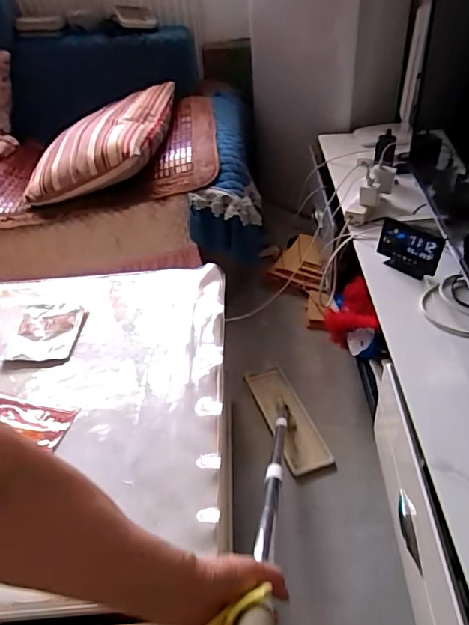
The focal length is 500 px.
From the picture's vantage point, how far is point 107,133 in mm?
1506

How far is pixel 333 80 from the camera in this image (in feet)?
6.425

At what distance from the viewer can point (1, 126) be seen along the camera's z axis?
1919 mm

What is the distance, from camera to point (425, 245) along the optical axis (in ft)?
3.543

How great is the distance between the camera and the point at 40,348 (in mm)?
1045

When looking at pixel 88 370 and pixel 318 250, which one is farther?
pixel 318 250

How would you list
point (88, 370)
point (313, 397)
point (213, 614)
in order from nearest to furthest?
point (213, 614) < point (88, 370) < point (313, 397)

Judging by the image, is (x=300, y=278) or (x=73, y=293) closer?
(x=73, y=293)

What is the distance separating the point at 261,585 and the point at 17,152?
5.877ft

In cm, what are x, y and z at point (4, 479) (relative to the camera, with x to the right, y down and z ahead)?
(-13.5, 9.9, 29.8)

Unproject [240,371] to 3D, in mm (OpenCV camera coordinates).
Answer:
(19, 182, 1516)

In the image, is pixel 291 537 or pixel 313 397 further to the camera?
pixel 313 397

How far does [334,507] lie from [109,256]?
0.983 m

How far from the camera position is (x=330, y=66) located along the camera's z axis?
6.437ft

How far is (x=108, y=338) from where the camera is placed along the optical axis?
104.8 cm

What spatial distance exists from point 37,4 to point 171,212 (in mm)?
1090

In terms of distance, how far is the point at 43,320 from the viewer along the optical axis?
1100mm

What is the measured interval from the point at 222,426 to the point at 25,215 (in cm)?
86.3

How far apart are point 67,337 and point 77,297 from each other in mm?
127

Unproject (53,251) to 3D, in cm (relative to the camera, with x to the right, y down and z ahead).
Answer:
(-55.2, -18.3, 158.3)

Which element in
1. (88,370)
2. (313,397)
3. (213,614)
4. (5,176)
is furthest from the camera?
(5,176)

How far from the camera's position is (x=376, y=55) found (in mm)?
1783

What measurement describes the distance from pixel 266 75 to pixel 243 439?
1593 mm
